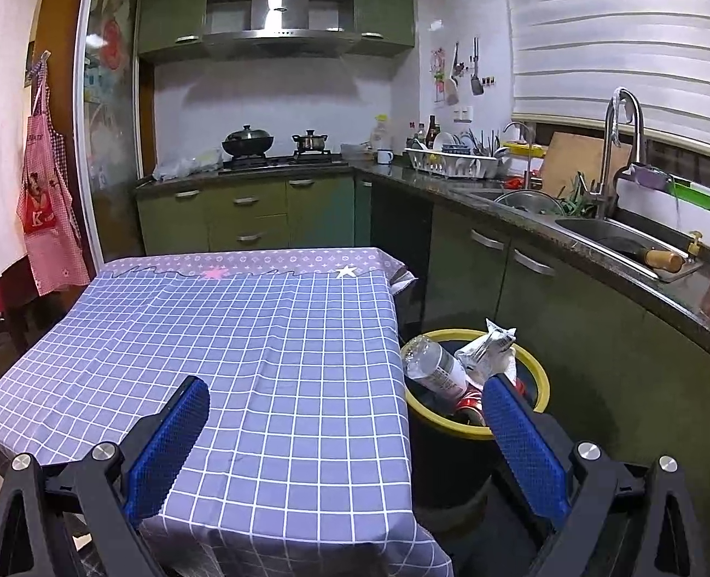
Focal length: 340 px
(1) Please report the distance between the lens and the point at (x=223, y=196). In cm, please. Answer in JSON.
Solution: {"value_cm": 172.5}
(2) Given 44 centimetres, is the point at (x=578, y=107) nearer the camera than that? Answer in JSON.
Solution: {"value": false}
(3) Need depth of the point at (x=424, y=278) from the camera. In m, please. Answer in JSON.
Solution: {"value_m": 1.266}
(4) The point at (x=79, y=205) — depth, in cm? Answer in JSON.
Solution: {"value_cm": 99.3}
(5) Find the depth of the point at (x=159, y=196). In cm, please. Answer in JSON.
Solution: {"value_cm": 160.2}
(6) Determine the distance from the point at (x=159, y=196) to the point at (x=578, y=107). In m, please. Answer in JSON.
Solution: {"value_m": 2.111}
